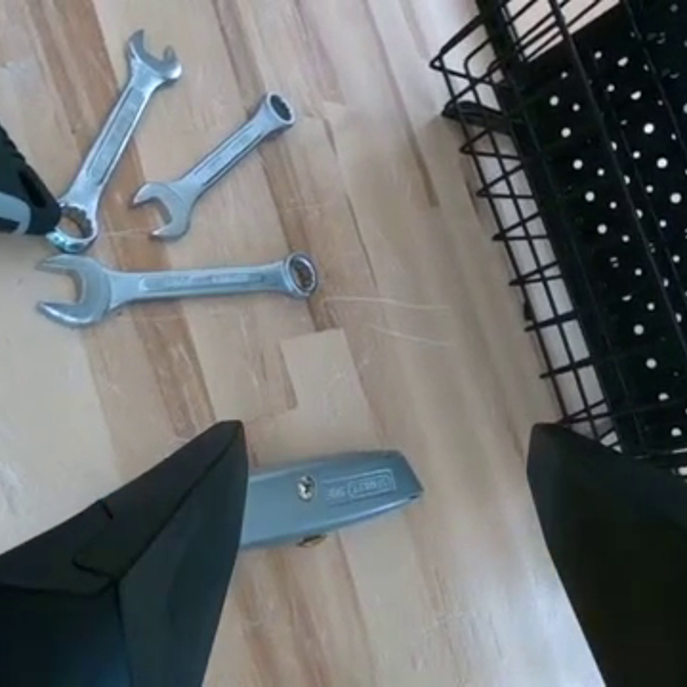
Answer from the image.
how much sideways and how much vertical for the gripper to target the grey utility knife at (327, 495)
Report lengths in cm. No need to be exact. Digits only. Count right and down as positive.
(-1, 8)
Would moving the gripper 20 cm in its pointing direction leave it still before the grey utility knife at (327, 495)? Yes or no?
no
